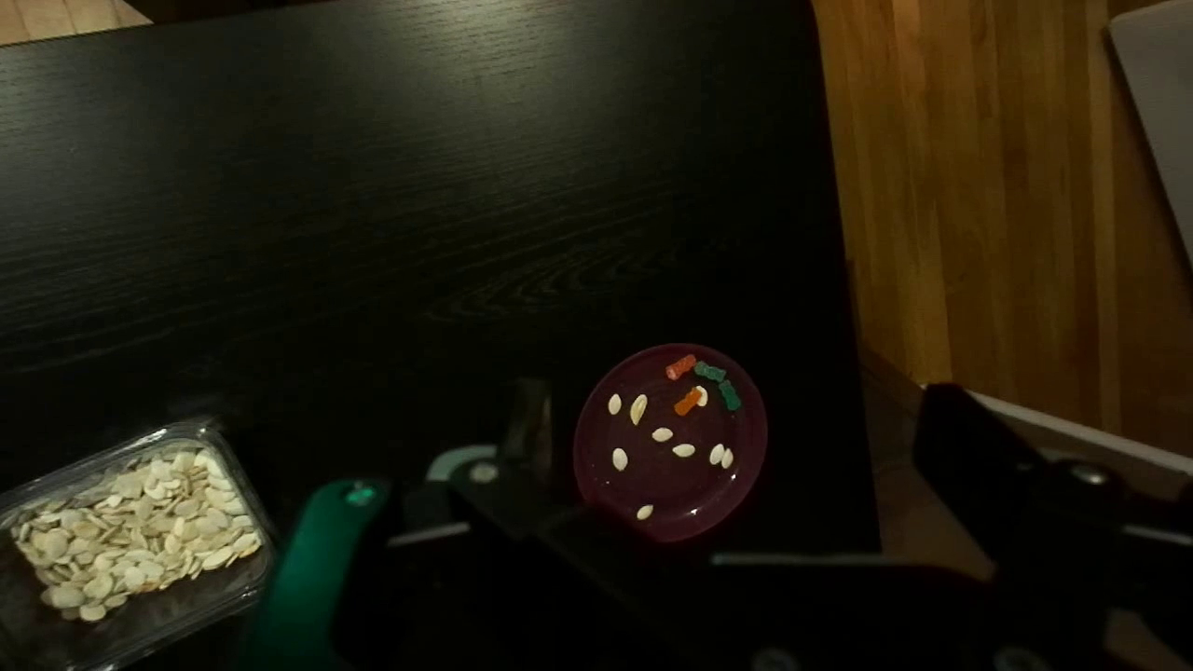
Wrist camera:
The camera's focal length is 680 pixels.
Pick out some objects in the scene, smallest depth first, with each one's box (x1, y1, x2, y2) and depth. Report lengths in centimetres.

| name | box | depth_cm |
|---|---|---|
| clear plastic container | [0, 422, 275, 669] | 48.2 |
| white pumpkin seed | [48, 584, 86, 609] | 49.6 |
| white pumpkin seed | [83, 573, 114, 600] | 50.6 |
| purple plate | [573, 344, 767, 542] | 64.1 |

